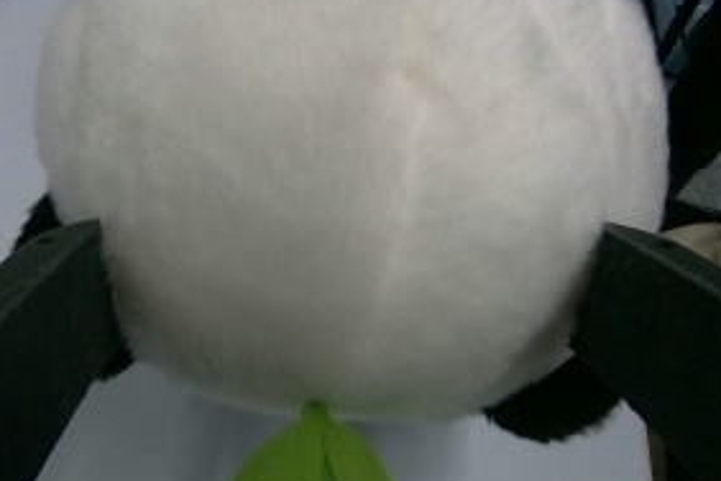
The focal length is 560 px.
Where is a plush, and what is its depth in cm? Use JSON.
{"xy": [351, 116], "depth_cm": 9.0}
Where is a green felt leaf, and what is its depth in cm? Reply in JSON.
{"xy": [287, 459], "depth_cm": 7.4}
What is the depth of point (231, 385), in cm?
9.8
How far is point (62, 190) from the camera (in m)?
0.100
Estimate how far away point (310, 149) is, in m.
0.086
